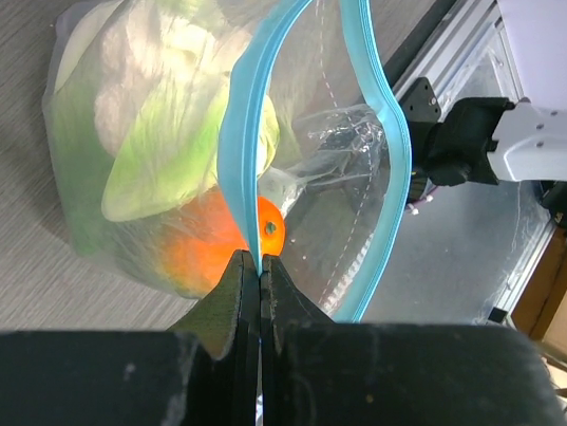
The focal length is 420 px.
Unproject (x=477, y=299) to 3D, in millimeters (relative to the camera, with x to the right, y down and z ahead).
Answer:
(353, 157, 766)

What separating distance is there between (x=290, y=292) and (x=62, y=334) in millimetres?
74

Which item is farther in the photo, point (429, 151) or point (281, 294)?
point (429, 151)

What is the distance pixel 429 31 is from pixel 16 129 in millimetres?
514

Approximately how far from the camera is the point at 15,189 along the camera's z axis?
0.956 ft

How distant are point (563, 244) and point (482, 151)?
109.6cm

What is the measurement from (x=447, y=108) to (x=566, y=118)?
24.1 cm

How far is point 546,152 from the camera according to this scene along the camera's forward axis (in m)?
0.374

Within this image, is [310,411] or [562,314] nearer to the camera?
[310,411]

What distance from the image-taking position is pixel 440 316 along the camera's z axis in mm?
695

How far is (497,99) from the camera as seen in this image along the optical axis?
42.4 cm

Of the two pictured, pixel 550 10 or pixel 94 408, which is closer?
pixel 94 408

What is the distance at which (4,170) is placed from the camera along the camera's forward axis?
11.23 inches

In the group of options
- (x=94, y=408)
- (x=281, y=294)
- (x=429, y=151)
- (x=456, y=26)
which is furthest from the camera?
(x=456, y=26)

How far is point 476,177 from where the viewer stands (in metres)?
0.437

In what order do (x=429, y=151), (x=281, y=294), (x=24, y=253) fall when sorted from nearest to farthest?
1. (x=281, y=294)
2. (x=24, y=253)
3. (x=429, y=151)

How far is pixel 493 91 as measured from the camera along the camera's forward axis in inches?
26.64

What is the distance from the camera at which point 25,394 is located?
30mm

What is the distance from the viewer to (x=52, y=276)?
317 mm

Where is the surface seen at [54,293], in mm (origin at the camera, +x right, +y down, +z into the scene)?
(-182, 64, 320)

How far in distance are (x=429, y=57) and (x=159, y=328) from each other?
47.9 centimetres

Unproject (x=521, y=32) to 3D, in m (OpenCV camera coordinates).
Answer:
(0.373, -0.284, 0.655)

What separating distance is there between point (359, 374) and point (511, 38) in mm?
790
